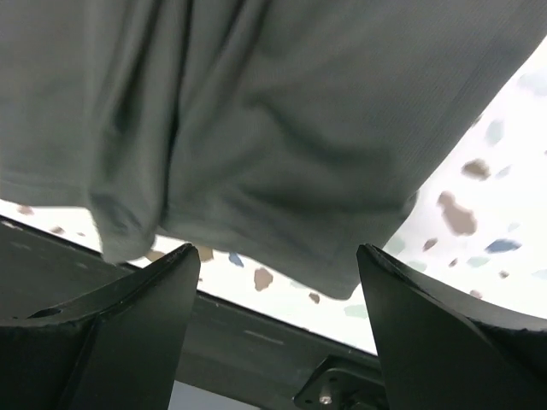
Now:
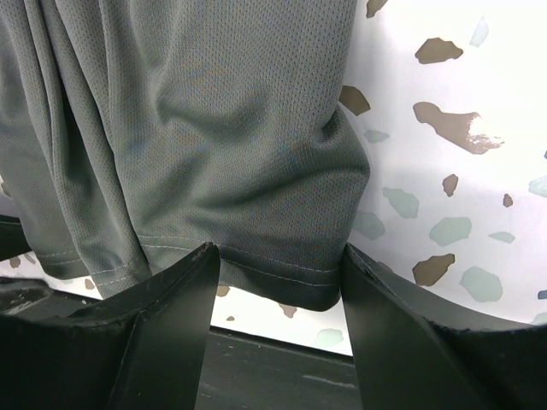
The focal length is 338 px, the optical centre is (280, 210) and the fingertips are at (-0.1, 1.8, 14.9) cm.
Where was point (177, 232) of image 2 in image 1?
[211, 210]
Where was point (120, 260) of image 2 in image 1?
[138, 223]
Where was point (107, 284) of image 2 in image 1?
[116, 242]
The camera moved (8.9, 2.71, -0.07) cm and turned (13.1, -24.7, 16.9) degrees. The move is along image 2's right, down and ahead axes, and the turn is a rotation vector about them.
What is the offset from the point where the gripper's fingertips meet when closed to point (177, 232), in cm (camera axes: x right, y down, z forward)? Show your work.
Same point in image 1: (211, 210)
Lens distortion: small
With the camera's turn undone = (211, 210) rotated by (-13.1, 24.7, -16.9) degrees = (373, 288)
Parallax in x = 373 - 177 = 196 px
Pixels from centre = 373 - 280 = 93 px
Depth = (focal length · move right - pixels from centre · move ahead) / parallax = (338 · 8.9 - 93 · (-0.07)) / 196 = (3008.2 - (-6.51)) / 196 = 3014.71 / 196 = 15.4 cm
Right of the camera = (x - centre x) · depth / focal length = (177 - 280) · 15.4 / 338 = -4.7 cm
Down from the camera = (y - centre y) · depth / focal length = (232 - 210) · 15.4 / 338 = 1.0 cm
Offset = (right, down, depth) - fingertips = (-4.7, 1.0, 15.4) - (-0.1, 1.8, 14.9) = (-4.6, -0.8, 0.5) cm
Between the fingers? maybe
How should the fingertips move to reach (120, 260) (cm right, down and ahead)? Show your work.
Same point in image 1: (138, 223)
Lens distortion: small
With the camera's turn undone = (138, 223) rotated by (-13.1, 24.7, -16.9) degrees = (308, 317)
Parallax in x = 308 - 120 = 188 px
Pixels from centre = 308 - 280 = 28 px
Depth = (focal length · move right - pixels from centre · move ahead) / parallax = (338 · 8.9 - 28 · (-0.07)) / 188 = (3008.2 - (-1.96)) / 188 = 3010.16 / 188 = 16.0 cm
Right of the camera = (x - centre x) · depth / focal length = (120 - 280) · 16.0 / 338 = -7.6 cm
Down from the camera = (y - centre y) · depth / focal length = (260 - 210) · 16.0 / 338 = 2.4 cm
Offset = (right, down, depth) - fingertips = (-7.6, 2.4, 16.0) - (-0.1, 1.8, 14.9) = (-7.5, 0.6, 1.1) cm
Between the fingers? no
